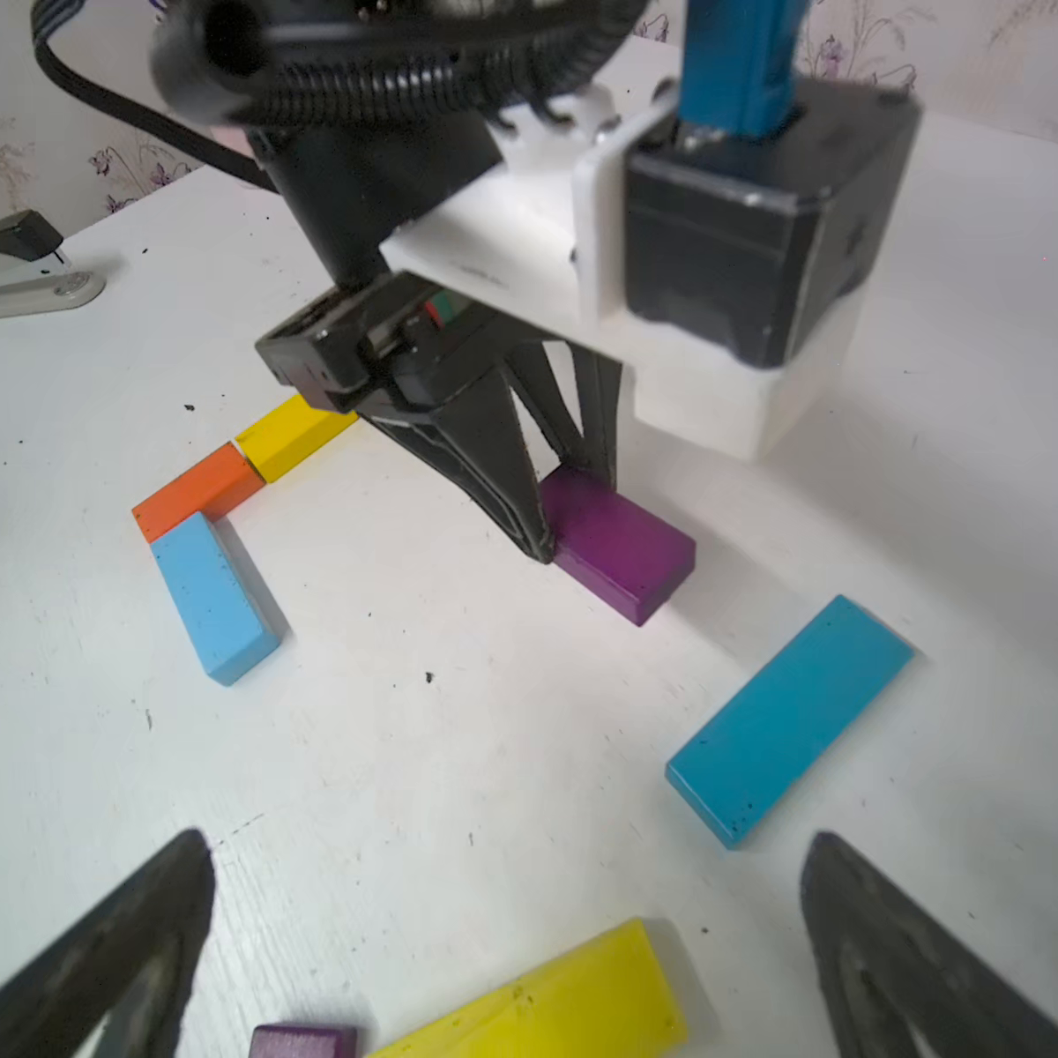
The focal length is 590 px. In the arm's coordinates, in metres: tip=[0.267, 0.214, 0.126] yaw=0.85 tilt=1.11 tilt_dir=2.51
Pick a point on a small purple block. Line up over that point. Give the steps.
Small purple block: at (625, 553)
Spot straight below the gripper: (556, 931)
Gap right in the image ≈ 0.033 m
Gap up in the image ≈ 0.097 m
Image right, in the arm's axes = (cos(yaw), sin(yaw)) = (cos(0.85), sin(0.85)) = (0.660, 0.751)
Image up, in the arm's axes = (-sin(yaw), cos(yaw)) = (-0.751, 0.660)
Move = gap right · image right + gap up · image up = 0.033 · (0.660, 0.751) + 0.097 · (-0.751, 0.660) = (-0.051, 0.089) m
Goal = tip + move = (0.267, 0.214) + (-0.051, 0.089) = (0.216, 0.303) m
Length of the move = √((-0.051)² + 0.089²) = 0.103 m
Lined up before the move (within 0.02 m)? 0.103 ≥ 0.02, so no
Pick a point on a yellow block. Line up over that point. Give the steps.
Yellow block: at (596, 1004)
Spot straight below the gripper: (556, 931)
Gap right in the image ≈ 0.011 m
Gap up in the image ≈ -0.017 m
Image right, in the arm's axes = (cos(yaw), sin(yaw)) = (cos(0.85), sin(0.85)) = (0.660, 0.751)
Image up, in the arm's axes = (-sin(yaw), cos(yaw)) = (-0.751, 0.660)
Move = gap right · image right + gap up · image up = 0.011 · (0.660, 0.751) + (-0.017) · (-0.751, 0.660) = (0.020, -0.003) m
Goal = tip + move = (0.267, 0.214) + (0.020, -0.003) = (0.287, 0.211) m
Length of the move = √(0.020² + (-0.003)²) = 0.02022 m
Lined up before the move (within 0.02 m)? 0.02022 ≥ 0.02, so no
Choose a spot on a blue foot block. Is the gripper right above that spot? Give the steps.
Blue foot block: at (748, 755)
Spot straight below the gripper: (556, 931)
Gap right in the image ≈ 0.067 m
Gap up in the image ≈ 0.045 m
Image right, in the arm's axes = (cos(yaw), sin(yaw)) = (cos(0.85), sin(0.85)) = (0.660, 0.751)
Image up, in the arm's axes = (-sin(yaw), cos(yaw)) = (-0.751, 0.660)
Move = gap right · image right + gap up · image up = 0.067 · (0.660, 0.751) + 0.045 · (-0.751, 0.660) = (0.010, 0.080) m
Goal = tip + move = (0.267, 0.214) + (0.010, 0.080) = (0.277, 0.294) m
Length of the move = √(0.010² + 0.080²) = 0.081 m
Lined up (within 0.02 m)? 0.081 ≥ 0.02, so no
